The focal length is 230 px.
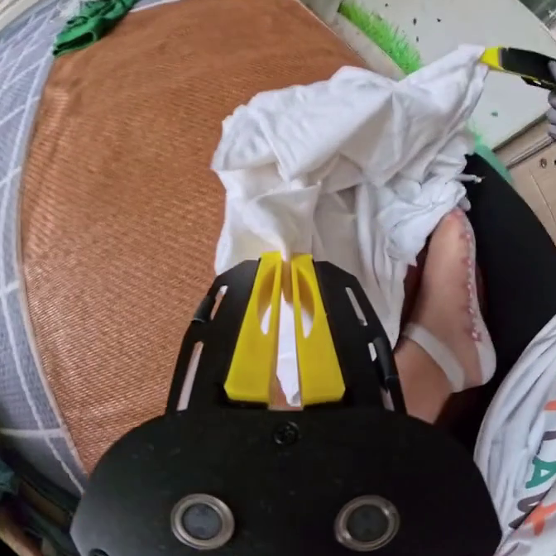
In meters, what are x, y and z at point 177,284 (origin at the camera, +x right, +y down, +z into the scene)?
(-0.124, 0.009, 0.273)

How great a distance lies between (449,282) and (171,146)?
1.436 feet

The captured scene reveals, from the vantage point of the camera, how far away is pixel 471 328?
0.766ft

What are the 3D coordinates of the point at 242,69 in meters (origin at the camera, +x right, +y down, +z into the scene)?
(-0.075, -0.390, 0.327)

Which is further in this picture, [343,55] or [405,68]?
[405,68]

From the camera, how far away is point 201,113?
30.5 cm

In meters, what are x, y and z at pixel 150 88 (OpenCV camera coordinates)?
(-0.243, -0.340, 0.299)

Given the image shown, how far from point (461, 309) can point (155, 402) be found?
1.326ft

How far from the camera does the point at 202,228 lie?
0.934 ft

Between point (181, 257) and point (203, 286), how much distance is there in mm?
47

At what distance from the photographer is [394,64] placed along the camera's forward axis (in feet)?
3.503

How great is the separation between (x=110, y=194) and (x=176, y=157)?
112 millimetres

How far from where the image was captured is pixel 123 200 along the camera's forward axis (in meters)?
0.274

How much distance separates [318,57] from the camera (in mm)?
358

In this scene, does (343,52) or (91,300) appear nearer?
(91,300)

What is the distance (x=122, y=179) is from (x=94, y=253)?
0.113 metres

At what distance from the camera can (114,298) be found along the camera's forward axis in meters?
0.260

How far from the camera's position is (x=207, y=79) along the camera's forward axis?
1.033ft

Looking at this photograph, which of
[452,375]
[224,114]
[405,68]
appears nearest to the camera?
[452,375]

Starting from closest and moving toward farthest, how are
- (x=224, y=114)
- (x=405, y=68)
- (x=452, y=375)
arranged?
1. (x=452, y=375)
2. (x=224, y=114)
3. (x=405, y=68)

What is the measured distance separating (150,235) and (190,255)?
0.205 feet

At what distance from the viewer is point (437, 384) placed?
22.5cm
